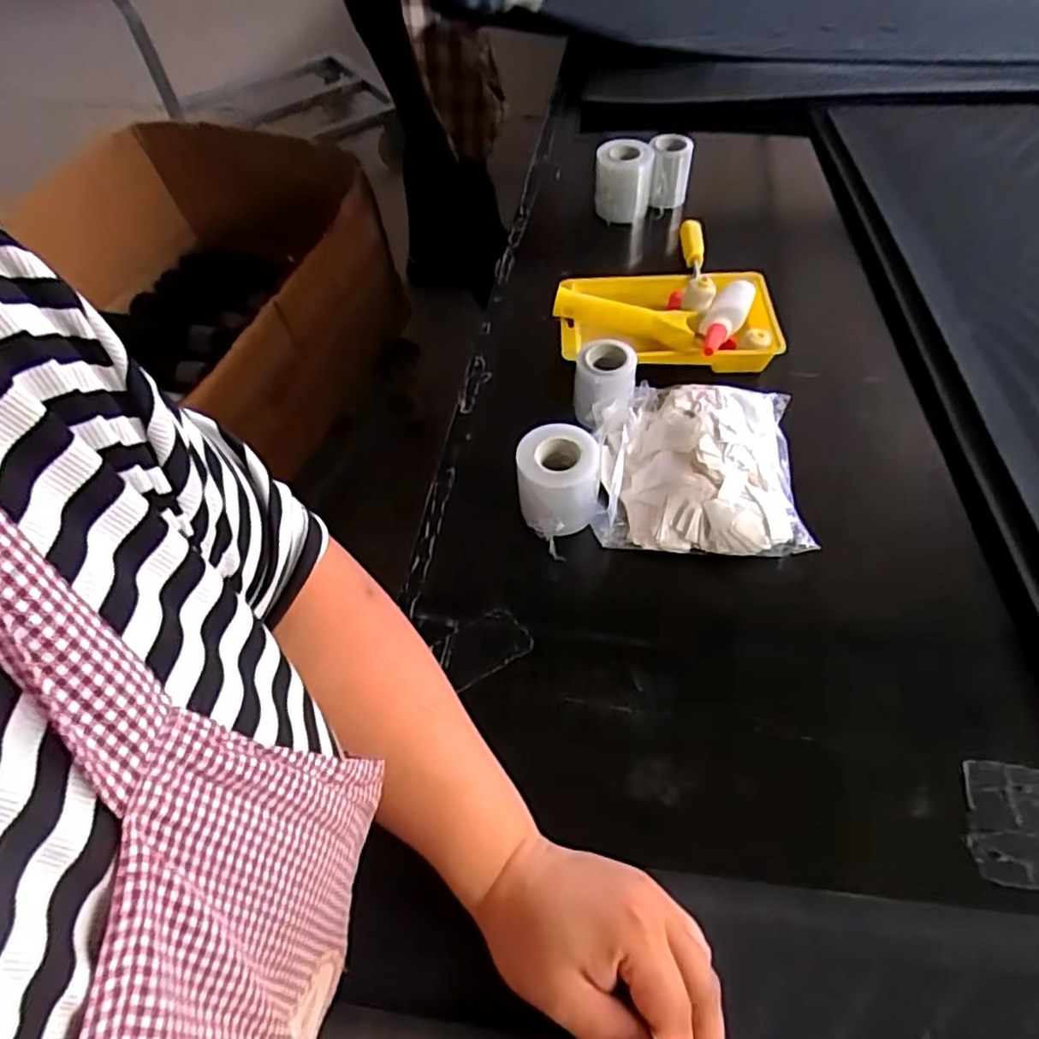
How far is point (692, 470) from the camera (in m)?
0.53
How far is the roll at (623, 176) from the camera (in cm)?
78.3
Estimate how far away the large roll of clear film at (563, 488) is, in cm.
52.8
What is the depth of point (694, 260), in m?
0.67
